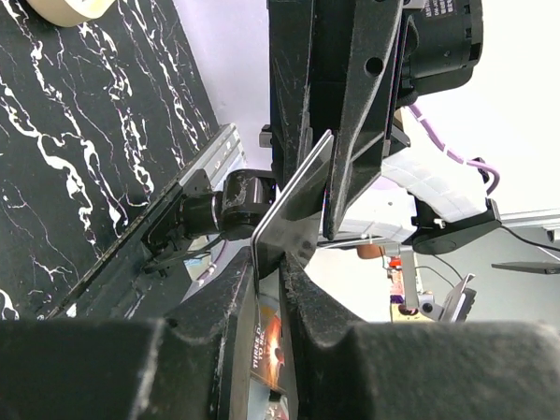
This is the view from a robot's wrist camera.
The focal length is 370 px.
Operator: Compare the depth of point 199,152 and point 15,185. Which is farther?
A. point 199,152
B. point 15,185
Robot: A. point 199,152
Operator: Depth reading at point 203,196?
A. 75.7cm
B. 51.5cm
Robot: B. 51.5cm
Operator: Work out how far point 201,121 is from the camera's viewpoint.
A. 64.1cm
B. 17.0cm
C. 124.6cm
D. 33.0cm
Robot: A. 64.1cm
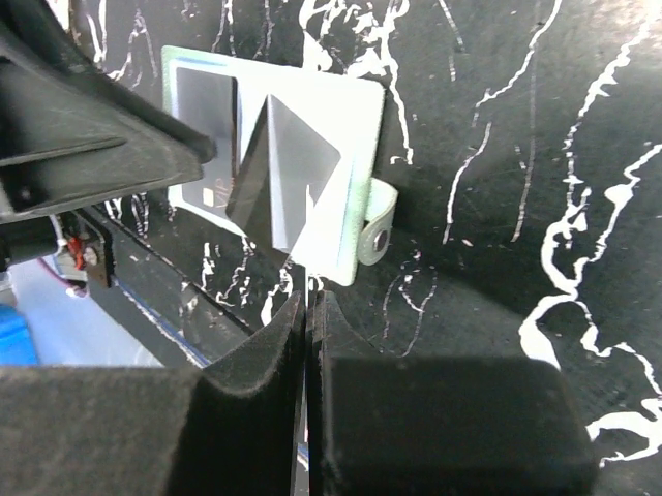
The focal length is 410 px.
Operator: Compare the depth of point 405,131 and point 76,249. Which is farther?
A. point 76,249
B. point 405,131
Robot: A. point 76,249
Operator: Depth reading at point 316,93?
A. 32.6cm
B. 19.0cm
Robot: B. 19.0cm
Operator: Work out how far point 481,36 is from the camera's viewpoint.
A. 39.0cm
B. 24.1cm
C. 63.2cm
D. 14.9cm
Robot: D. 14.9cm
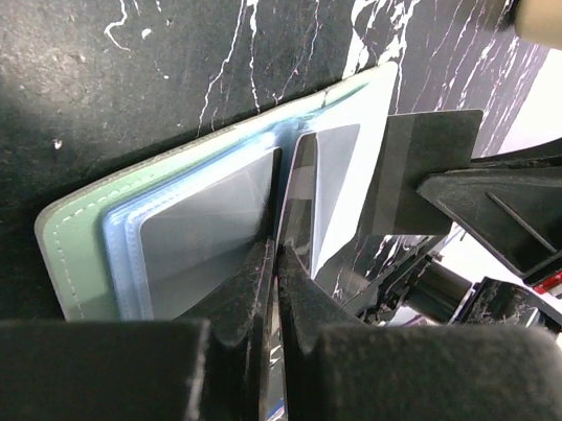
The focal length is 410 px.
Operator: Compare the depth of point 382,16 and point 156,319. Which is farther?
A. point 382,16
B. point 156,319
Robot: A. point 382,16
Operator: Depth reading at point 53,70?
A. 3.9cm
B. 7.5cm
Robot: B. 7.5cm
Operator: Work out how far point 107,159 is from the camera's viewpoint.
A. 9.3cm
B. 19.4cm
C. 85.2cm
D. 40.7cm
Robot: A. 9.3cm
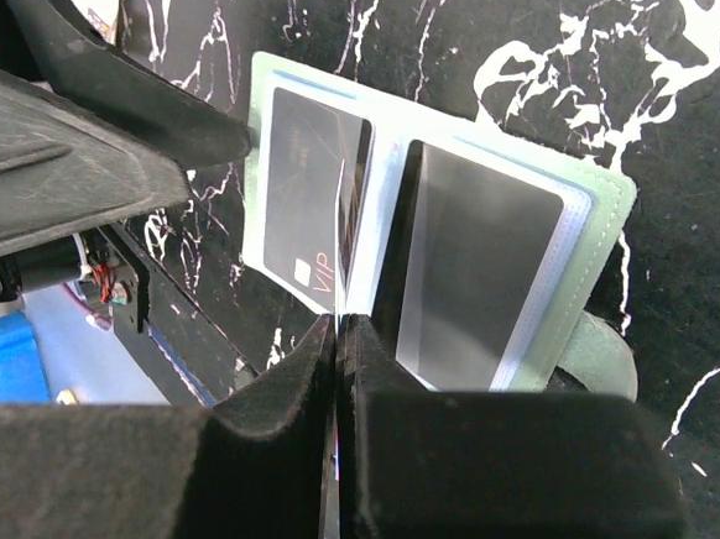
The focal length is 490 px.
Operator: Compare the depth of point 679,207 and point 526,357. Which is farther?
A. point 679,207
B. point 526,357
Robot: B. point 526,357
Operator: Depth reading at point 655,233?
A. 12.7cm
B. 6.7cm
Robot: A. 12.7cm
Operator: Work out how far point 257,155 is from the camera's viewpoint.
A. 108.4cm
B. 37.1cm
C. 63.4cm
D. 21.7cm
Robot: D. 21.7cm
